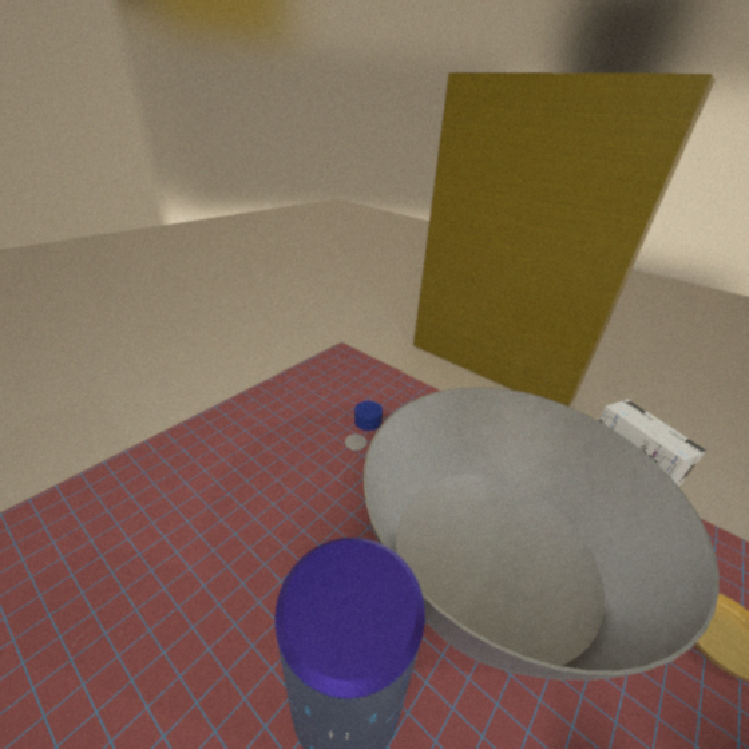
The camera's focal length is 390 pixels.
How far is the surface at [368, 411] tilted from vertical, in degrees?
89
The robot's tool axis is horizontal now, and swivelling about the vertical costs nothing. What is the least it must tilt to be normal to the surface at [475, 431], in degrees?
19
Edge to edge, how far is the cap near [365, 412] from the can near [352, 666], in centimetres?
21
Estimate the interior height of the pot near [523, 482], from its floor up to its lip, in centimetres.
9
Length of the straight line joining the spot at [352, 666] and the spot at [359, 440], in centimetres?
28
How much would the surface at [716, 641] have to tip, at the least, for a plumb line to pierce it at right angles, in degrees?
0
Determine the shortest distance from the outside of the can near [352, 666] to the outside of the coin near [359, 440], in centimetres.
18
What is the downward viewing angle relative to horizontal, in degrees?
34
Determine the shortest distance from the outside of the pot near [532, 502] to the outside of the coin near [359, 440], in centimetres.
7
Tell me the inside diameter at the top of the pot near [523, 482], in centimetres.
22
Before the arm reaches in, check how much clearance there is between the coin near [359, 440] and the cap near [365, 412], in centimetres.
1
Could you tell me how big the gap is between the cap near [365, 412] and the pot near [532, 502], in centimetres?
8
